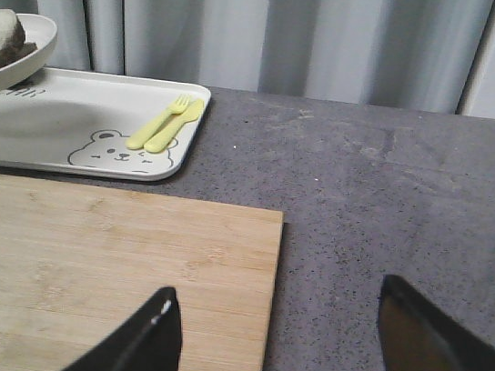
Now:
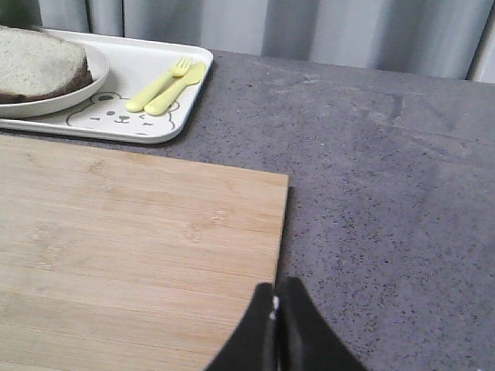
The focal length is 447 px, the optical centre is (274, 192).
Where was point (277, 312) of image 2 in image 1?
on the gripper
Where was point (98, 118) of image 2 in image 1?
[99, 156]
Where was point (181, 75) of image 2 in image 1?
[180, 113]
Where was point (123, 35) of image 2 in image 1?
[123, 72]
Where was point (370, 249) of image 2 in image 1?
[363, 285]
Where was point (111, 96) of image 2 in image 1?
[111, 134]
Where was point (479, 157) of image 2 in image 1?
[469, 191]
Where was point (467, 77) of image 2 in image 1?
[456, 112]
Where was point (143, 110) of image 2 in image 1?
[142, 147]
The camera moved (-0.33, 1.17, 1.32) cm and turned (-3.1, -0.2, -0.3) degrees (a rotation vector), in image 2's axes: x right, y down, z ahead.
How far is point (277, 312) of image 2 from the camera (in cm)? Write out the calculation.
Match in image 1: it moves with the camera, so can't triangulate
Depth by eye ≈ 9.5 cm
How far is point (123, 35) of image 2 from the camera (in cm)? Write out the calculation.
Match in image 1: (123, 72)
Lens distortion: small
Corrected for the turn = (123, 72) rotated by (3.1, 0.2, 0.3) degrees = (123, 45)
Shift in y = 45 − 35 = 10 px
Pixels from centre = 45 − 192 = -147 px
Depth = (focal length × move down − pixels from centre × move ahead) ÷ shift = (447 × 1.17 − (-147) × 1.32) ÷ 10 = (522.99 − (-194.04)) ÷ 10 = 717.03 ÷ 10 = 71.7 cm
